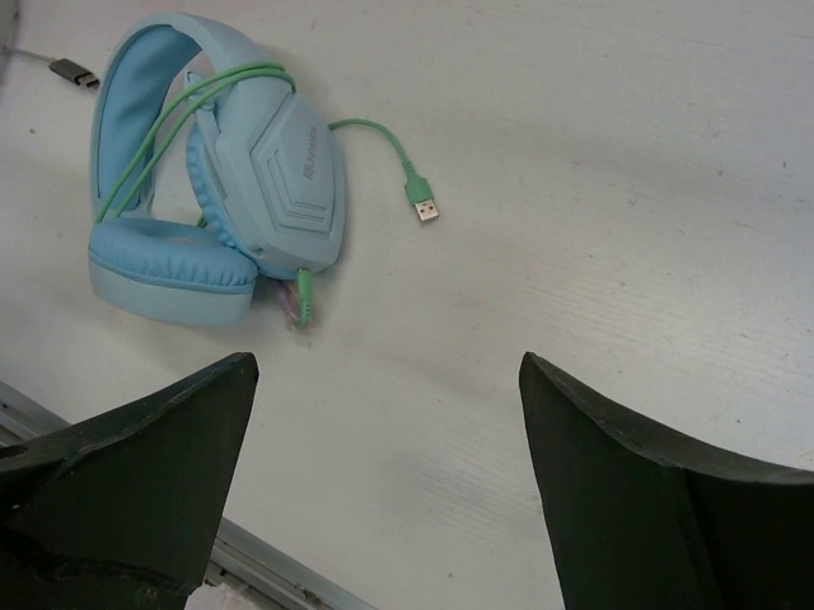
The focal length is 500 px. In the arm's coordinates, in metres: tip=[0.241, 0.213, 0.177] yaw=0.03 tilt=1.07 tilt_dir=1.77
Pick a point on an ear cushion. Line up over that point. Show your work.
Ear cushion: pixel (159, 253)
Spot straight below the gripper: (477, 379)
Error right in the image ≈ -0.147 m
Error up in the image ≈ 0.063 m
Image right, in the arm's axes = (cos(yaw), sin(yaw)) = (cos(0.03), sin(0.03)) = (1.000, 0.030)
Image up, in the arm's axes = (-sin(yaw), cos(yaw)) = (-0.030, 1.000)
Move = error right · image right + error up · image up = -0.147 · (1.000, 0.030) + 0.063 · (-0.030, 1.000) = (-0.149, 0.059) m
Goal = tip + move = (0.241, 0.213) + (-0.149, 0.059) = (0.092, 0.272) m
Length of the move = √((-0.149)² + 0.059²) = 0.160 m
Already lined up (within 0.02 m)? 0.160 ≥ 0.02, so no
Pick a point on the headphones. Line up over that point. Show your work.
Headphones: pixel (263, 158)
Spot straight below the gripper: (477, 379)
Error right in the image ≈ -0.101 m
Error up in the image ≈ 0.118 m
Image right, in the arm's axes = (cos(yaw), sin(yaw)) = (cos(0.03), sin(0.03)) = (1.000, 0.030)
Image up, in the arm's axes = (-sin(yaw), cos(yaw)) = (-0.030, 1.000)
Move = error right · image right + error up · image up = -0.101 · (1.000, 0.030) + 0.118 · (-0.030, 1.000) = (-0.105, 0.115) m
Goal = tip + move = (0.241, 0.213) + (-0.105, 0.115) = (0.136, 0.328) m
Length of the move = √((-0.105)² + 0.115²) = 0.156 m
Already lined up (within 0.02 m)? 0.156 ≥ 0.02, so no
